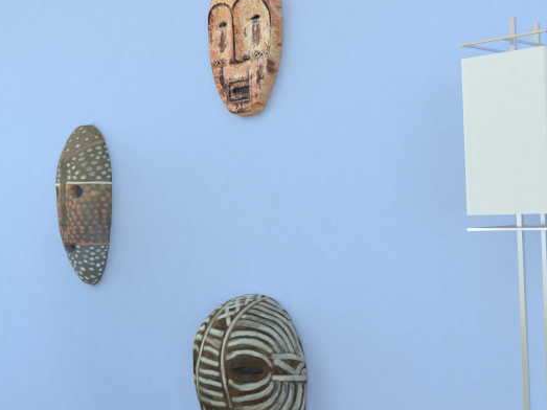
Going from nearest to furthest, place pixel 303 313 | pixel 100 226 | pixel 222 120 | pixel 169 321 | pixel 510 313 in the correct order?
pixel 510 313
pixel 303 313
pixel 222 120
pixel 169 321
pixel 100 226

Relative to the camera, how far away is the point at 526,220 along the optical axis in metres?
1.99

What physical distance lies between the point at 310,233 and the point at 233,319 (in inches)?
12.0

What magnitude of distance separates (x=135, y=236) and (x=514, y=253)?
4.36ft

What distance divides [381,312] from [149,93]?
1074 mm

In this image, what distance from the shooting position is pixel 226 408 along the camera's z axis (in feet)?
7.90

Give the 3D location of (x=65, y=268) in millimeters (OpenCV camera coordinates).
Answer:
(-729, 222, 3220)

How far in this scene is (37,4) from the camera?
3308 mm

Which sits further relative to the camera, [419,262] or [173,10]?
[173,10]

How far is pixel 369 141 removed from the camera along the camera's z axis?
228cm

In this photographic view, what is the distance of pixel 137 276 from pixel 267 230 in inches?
23.7

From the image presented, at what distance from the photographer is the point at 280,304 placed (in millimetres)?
2498

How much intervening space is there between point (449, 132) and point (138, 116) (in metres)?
1.15

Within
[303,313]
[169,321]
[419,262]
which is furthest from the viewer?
[169,321]

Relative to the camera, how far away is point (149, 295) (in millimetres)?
2894

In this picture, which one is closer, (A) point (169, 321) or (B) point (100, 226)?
(A) point (169, 321)

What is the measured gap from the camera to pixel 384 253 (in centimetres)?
225

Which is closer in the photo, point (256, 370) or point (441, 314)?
point (441, 314)

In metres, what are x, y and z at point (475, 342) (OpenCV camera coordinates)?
(0.45, 0.31, 2.08)

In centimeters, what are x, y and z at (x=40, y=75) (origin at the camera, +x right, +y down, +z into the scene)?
(-84, -47, 330)

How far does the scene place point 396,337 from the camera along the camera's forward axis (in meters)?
2.23

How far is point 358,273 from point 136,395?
1.01m

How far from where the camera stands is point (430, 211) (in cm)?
216
